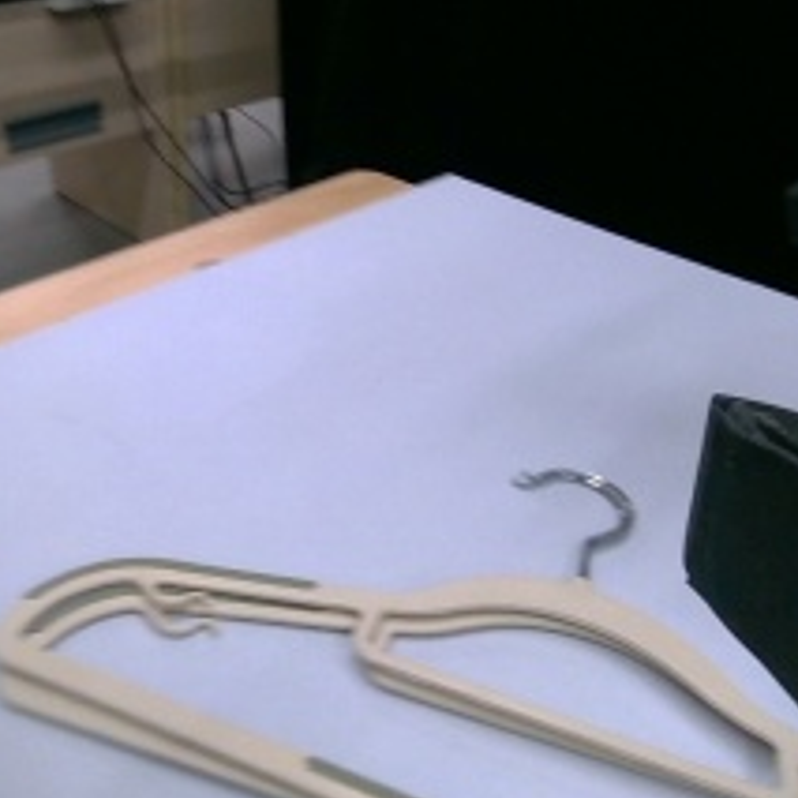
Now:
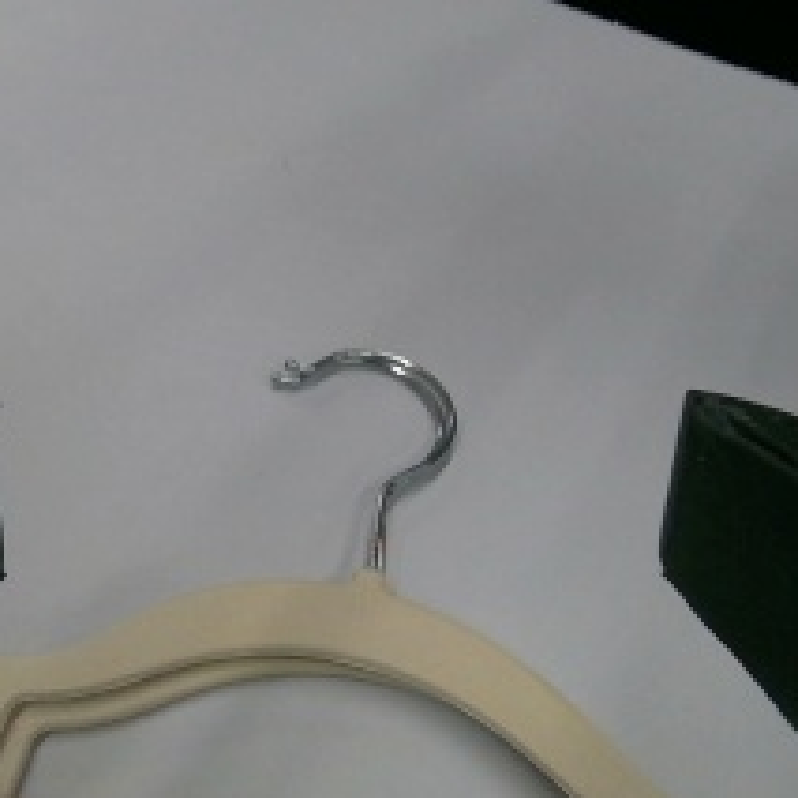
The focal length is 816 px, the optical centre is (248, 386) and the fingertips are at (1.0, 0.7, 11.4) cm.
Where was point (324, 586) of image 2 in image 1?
[553, 583]
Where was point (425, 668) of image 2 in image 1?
[618, 628]
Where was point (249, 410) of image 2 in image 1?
[500, 496]
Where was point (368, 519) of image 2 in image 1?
[577, 556]
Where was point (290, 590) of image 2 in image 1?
[533, 580]
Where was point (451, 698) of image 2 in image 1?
[632, 648]
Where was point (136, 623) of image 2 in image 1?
[445, 587]
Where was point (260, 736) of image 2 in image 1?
[517, 656]
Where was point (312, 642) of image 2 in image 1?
[548, 606]
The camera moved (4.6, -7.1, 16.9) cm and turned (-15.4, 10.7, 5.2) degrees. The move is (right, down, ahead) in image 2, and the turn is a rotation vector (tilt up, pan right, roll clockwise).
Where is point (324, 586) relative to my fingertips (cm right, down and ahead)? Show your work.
Same point in image 1: (553, 583)
Lens distortion: small
Without the rotation = (553, 583) rotated by (15.4, -10.7, -5.2) degrees = (389, 336)
Disparity in y = 336 − 586 = -250 px
Pixels from centre = 336 − 386 = -50 px
Depth = (focal length × move down − pixels from centre × move ahead) ÷ disparity = (816 × (-7.1) − (-50) × 16.9) ÷ (-250) = (-5793.6 − (-845)) ÷ (-250) = -4948.6 ÷ (-250) = 19.8 cm
Right of the camera = (x − centre x) × depth ÷ focal length = (324 − 248) × 19.8 ÷ 816 = 1.8 cm
Down from the camera = (y − centre y) × depth ÷ focal length = (586 − 386) × 19.8 ÷ 816 = 4.9 cm
From the fingertips = (right, down, depth) − fingertips = (1.8, 4.9, 19.8) − (1.0, 0.7, 11.4) = (0.8, 4.2, 8.4) cm
Between the fingers? no
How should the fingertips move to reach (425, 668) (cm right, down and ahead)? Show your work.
Same point in image 1: (618, 628)
Lens distortion: small
Without the rotation = (618, 628) rotated by (15.4, -10.7, -5.2) degrees = (446, 370)
Disparity in y = 370 − 668 = -298 px
Pixels from centre = 370 − 386 = -16 px
Depth = (focal length × move down − pixels from centre × move ahead) ÷ disparity = (816 × (-7.1) − (-16) × 16.9) ÷ (-298) = (-5793.6 − (-270.4)) ÷ (-298) = -5523.2 ÷ (-298) = 18.5 cm
Right of the camera = (x − centre x) × depth ÷ focal length = (425 − 248) × 18.5 ÷ 816 = 4.0 cm
Down from the camera = (y − centre y) × depth ÷ focal length = (668 − 386) × 18.5 ÷ 816 = 6.4 cm
From the fingertips = (right, down, depth) − fingertips = (4.0, 6.4, 18.5) − (1.0, 0.7, 11.4) = (3.0, 5.7, 7.1) cm
Between the fingers? no
